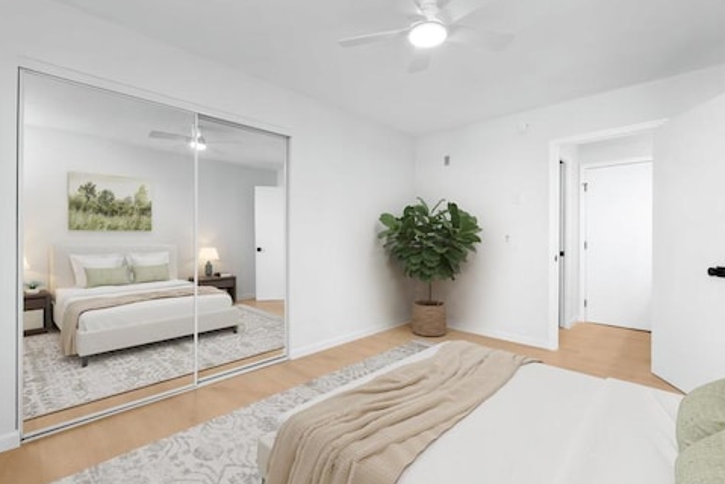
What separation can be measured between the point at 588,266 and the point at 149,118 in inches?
213

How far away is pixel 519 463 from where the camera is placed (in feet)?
4.24

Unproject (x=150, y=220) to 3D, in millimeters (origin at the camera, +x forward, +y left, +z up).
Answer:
(2731, 1592, 170)

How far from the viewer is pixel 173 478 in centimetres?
187

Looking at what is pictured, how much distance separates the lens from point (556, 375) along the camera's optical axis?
6.80 feet

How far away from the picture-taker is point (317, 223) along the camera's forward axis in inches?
151

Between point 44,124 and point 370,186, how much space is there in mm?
3042

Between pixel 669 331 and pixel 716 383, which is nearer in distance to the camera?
pixel 716 383

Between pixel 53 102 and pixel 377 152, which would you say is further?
pixel 377 152

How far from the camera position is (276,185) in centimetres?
350

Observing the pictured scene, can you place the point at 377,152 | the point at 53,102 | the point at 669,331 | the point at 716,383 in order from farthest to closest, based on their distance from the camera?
the point at 377,152 → the point at 669,331 → the point at 53,102 → the point at 716,383

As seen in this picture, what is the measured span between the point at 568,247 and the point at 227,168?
4.31 m

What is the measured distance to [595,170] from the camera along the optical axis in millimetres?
5015

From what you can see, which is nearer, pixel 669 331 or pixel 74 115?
pixel 74 115

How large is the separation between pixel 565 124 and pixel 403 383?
3.30 metres

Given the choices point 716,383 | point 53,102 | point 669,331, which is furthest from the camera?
point 669,331

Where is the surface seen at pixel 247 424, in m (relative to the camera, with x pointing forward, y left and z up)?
(2.40, 0.74, -1.16)

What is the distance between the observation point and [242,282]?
3318 millimetres

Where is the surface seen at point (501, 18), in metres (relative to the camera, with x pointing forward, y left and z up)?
(2.31, -0.88, 1.42)

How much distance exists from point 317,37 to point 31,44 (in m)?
1.71

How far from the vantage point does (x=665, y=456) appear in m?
1.33

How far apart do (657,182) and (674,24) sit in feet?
4.43

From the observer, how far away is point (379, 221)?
15.2 ft
